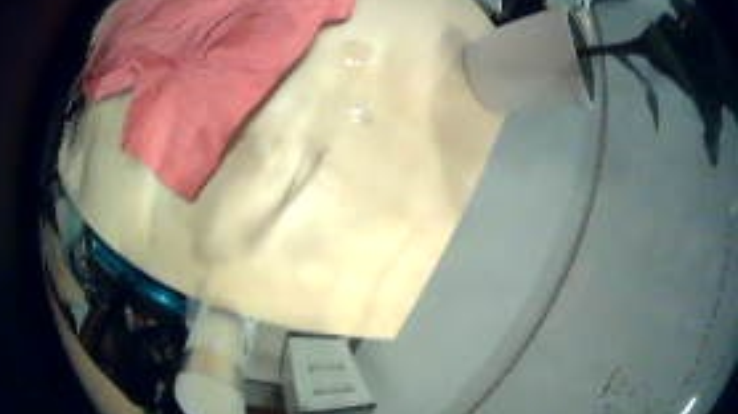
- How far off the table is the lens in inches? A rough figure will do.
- It's 11 in up.
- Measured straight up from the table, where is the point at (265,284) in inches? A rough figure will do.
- It's 0 in up.
